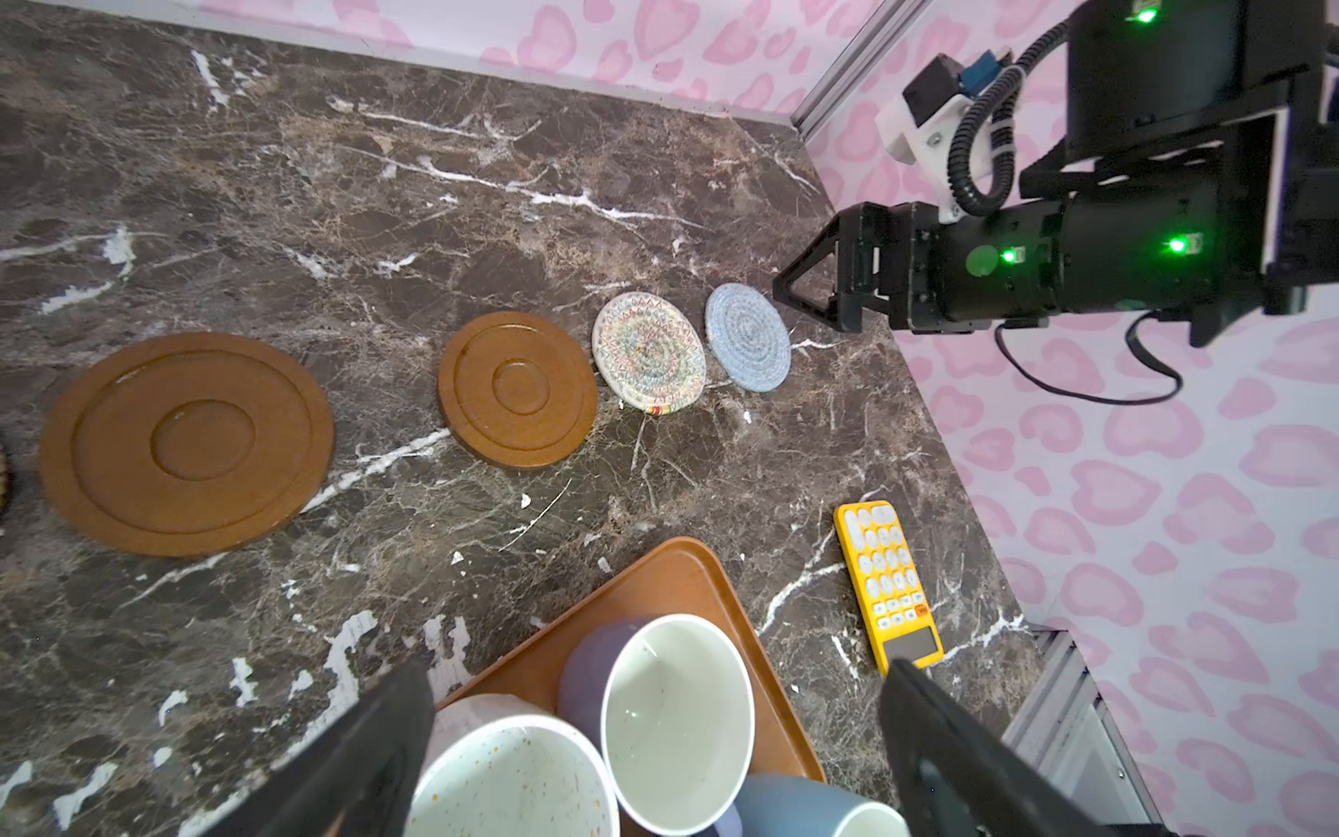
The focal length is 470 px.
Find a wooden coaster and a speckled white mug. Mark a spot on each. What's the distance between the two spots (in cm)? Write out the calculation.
Wooden coaster: at (188, 440), depth ≈ 23.6 cm
Speckled white mug: at (513, 768), depth ≈ 25.4 cm
Gap across the image ≈ 23.1 cm
Depth gap = 25.4 - 23.6 = 1.8 cm
Distance = sqrt(gap across the image^2 + depth gap^2) = sqrt(23.1^2 + 1.8^2) = 23.2 cm
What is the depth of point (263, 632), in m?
0.232
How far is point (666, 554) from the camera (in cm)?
34.5
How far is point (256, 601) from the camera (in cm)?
23.4
